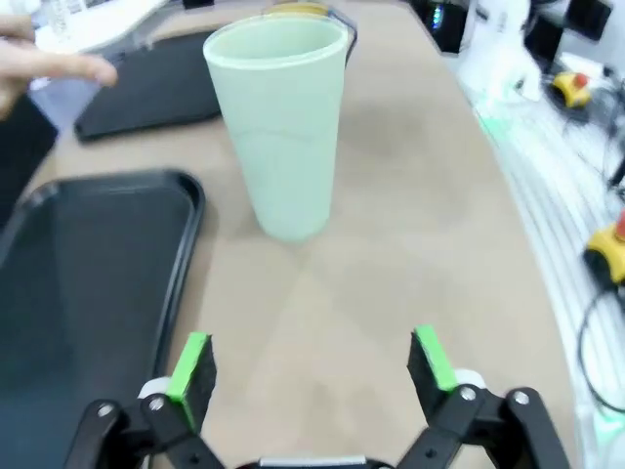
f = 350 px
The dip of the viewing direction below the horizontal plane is 52°.
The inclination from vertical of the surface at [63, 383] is 89°.
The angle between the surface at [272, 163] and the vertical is 3°.
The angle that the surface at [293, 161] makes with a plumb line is 3°.
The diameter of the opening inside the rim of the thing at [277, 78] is 8.1 cm.
